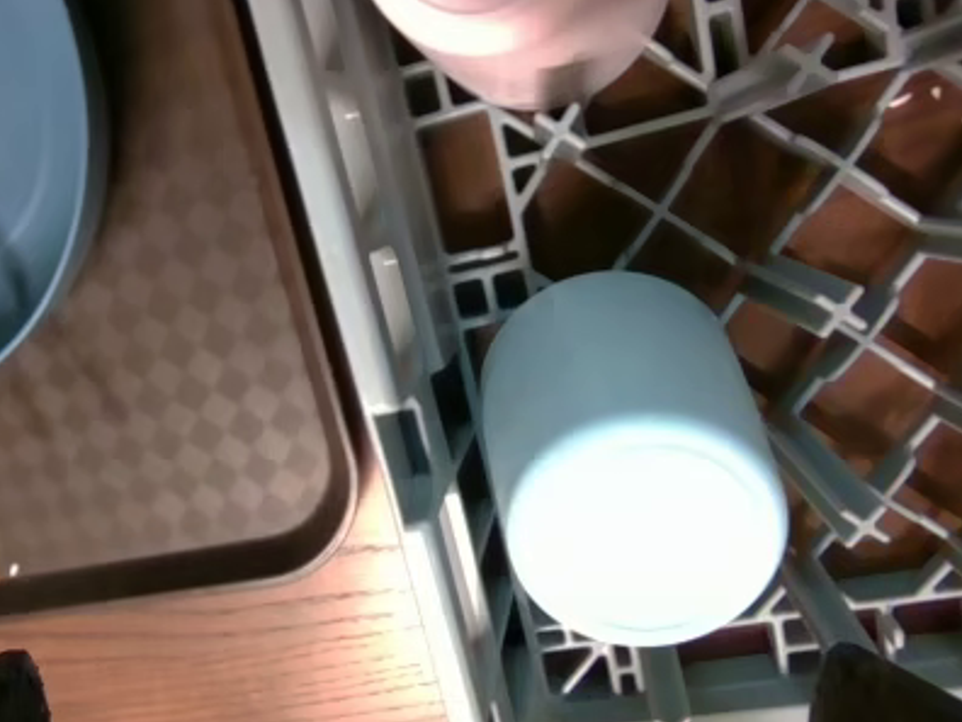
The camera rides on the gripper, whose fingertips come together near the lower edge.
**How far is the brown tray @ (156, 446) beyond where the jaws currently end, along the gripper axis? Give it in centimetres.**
21.1 centimetres.

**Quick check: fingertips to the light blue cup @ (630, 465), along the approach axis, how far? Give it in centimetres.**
8.7 centimetres.

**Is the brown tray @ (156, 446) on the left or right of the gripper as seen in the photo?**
Left.

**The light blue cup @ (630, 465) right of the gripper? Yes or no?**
Yes.

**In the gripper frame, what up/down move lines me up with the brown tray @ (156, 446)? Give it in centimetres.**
Down by 6.7 centimetres.

